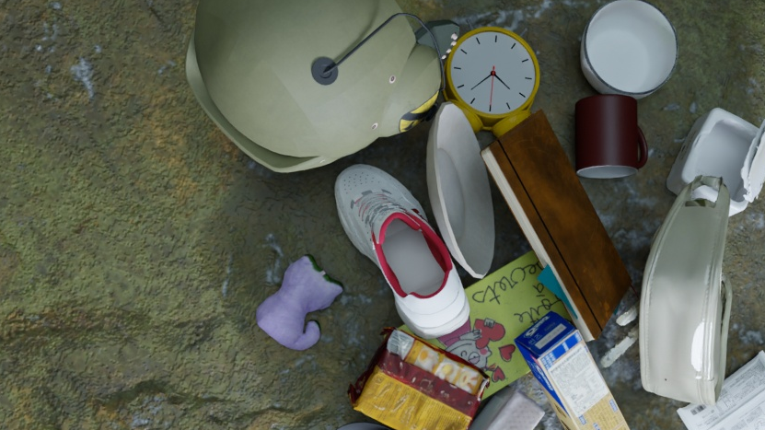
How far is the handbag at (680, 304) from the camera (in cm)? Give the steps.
Opposite edges: (700, 175), (678, 400)
Real size ≈ 25.5 cm
Size in pixels = √((700 - 678)² + (400 - 175)²) = 226 px
Focal length ≈ 840 px
Depth = focal length × real size / size in pixels = 840 × 25.5 / 226 = 94.8 cm
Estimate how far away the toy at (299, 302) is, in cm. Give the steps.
Opposite edges: (323, 271), (273, 339)
Real size ≈ 9.6 cm
Size in pixels = √((323 - 273)² + (339 - 271)²) = 84 px
Depth = focal length × real size / size in pixels = 840 × 9.6 / 84 = 96.0 cm
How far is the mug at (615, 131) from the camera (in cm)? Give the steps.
Opposite edges: (610, 94), (610, 178)
Real size ≈ 10.0 cm
Size in pixels = 178 - 94 = 84 px
Depth = focal length × real size / size in pixels = 840 × 10.0 / 84 = 100.0 cm
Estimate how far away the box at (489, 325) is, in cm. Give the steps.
Opposite edges: (433, 346), (530, 251)
Real size ≈ 15.6 cm
Size in pixels = √((530 - 433)² + (346 - 251)²) = 136 px
Depth = focal length × real size / size in pixels = 840 × 15.6 / 136 = 96.4 cm
